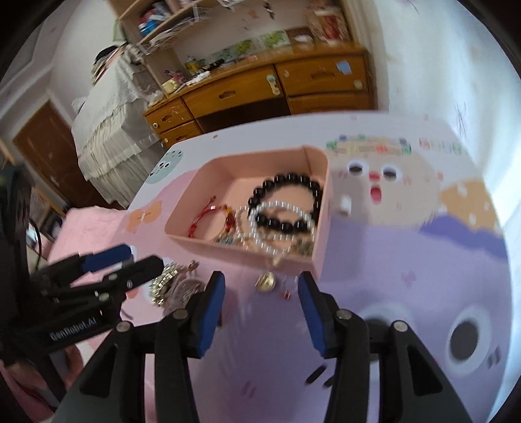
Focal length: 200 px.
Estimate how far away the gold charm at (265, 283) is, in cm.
20.0
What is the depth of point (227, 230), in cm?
23.3
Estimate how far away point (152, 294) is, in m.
0.212
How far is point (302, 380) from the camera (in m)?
0.126
